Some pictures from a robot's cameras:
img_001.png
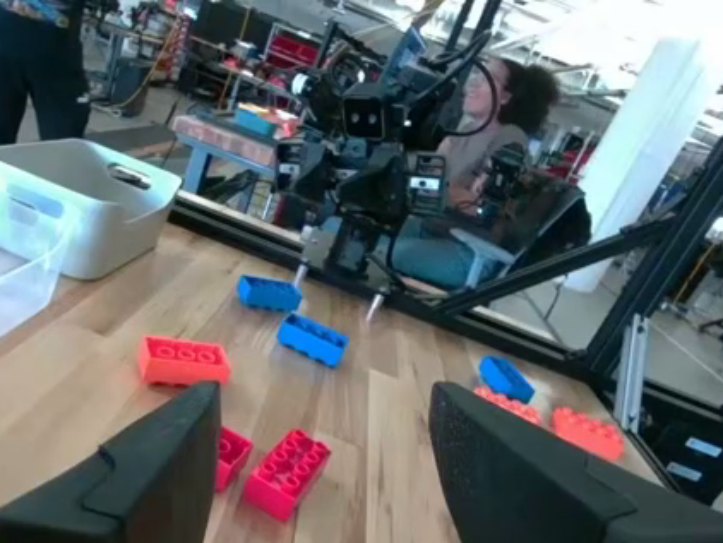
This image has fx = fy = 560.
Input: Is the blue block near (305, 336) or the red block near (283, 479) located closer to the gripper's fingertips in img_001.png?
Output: the red block
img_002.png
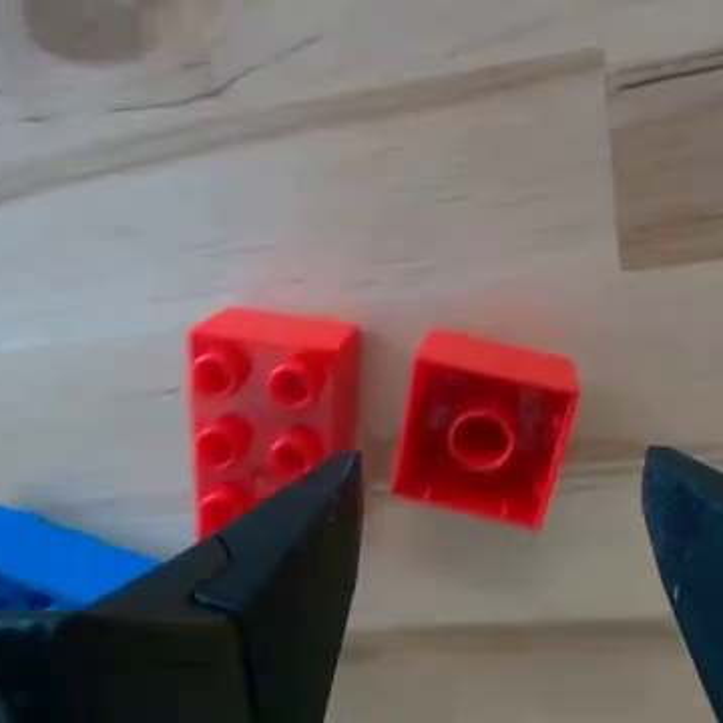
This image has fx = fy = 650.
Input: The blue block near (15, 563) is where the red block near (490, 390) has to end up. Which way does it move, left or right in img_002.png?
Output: left
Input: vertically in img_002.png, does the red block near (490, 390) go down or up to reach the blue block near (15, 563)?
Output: down
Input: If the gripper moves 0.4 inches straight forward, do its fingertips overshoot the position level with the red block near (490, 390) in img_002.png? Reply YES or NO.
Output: NO
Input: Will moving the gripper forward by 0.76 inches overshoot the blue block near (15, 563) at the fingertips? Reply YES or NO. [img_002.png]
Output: NO
